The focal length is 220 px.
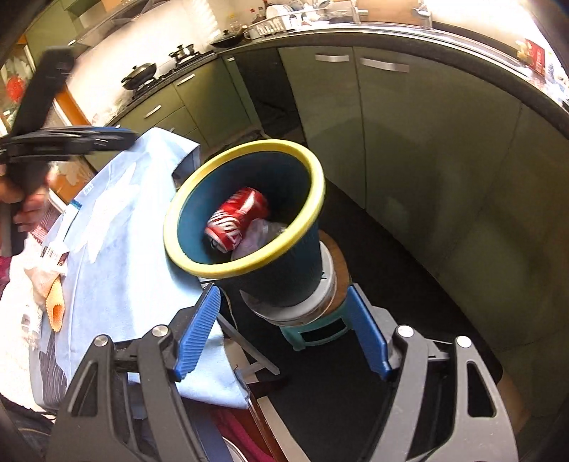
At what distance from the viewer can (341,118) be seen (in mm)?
633

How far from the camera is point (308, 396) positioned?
0.614 m

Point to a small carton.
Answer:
(53, 252)

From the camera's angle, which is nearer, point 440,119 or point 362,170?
point 440,119

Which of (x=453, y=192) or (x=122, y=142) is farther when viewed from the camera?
(x=453, y=192)

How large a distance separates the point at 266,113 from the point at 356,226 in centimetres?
88.9

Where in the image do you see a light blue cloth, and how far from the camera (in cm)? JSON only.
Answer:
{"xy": [117, 249], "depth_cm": 22.5}

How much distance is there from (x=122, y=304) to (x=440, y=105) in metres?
0.586

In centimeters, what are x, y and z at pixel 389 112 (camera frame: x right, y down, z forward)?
(26.4, -29.9, 43.5)

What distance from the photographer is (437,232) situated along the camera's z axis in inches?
20.74

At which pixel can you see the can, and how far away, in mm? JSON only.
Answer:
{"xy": [237, 219], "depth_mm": 343}

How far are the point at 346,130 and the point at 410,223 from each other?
375mm

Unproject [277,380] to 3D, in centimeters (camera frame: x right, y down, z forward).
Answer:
(-1.9, 54.8, 67.7)

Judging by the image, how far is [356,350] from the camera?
663 millimetres

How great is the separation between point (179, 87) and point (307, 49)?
1.158m

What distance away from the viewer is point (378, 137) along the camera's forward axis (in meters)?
0.534

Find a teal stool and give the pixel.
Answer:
[313,331]

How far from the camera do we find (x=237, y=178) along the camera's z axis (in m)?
0.373

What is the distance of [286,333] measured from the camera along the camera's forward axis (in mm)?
589

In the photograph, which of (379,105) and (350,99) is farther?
(350,99)

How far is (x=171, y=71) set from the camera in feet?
3.903
